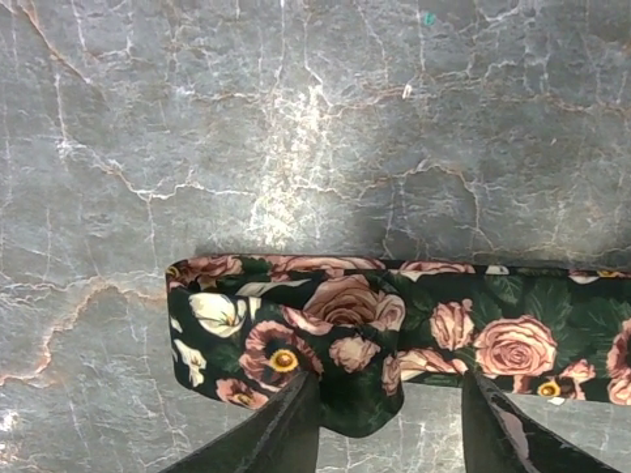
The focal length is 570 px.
Fingertips: closer than 20 cm to the cloth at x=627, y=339?
yes
